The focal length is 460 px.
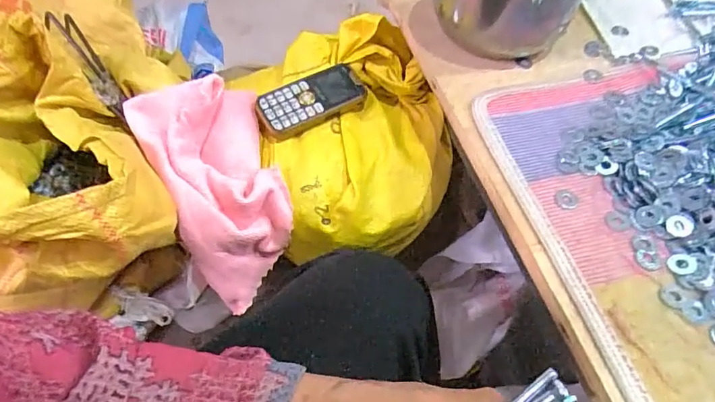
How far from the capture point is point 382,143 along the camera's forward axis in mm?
542

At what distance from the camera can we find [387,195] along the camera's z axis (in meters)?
0.519

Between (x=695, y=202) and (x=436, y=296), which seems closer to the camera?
(x=695, y=202)

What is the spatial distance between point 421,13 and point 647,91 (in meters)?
0.275

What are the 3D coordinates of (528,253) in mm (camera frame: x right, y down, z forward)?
(138, 43, 370)

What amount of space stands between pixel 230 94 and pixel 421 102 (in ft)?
0.784

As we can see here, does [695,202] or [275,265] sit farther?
[275,265]

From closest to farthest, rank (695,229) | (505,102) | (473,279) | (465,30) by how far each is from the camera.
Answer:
(695,229)
(505,102)
(465,30)
(473,279)

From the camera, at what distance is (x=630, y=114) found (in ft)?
1.509

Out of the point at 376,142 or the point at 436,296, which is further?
the point at 436,296

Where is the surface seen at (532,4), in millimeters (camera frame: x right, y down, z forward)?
(178, -200, 466)

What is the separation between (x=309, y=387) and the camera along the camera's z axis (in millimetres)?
301

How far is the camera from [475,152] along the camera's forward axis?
0.433 metres

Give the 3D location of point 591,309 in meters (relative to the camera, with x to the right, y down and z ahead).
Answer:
(0.170, 0.079, 0.334)

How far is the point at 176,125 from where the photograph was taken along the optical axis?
468mm

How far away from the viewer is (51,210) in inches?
11.61

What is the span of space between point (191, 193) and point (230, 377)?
0.703 ft

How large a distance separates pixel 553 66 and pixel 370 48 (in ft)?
0.711

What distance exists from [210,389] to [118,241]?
0.127 meters

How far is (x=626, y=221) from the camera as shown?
1.254 ft

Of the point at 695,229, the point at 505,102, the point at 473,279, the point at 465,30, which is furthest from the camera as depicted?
the point at 473,279

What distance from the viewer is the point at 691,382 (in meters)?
0.306

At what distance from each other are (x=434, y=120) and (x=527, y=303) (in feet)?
0.867
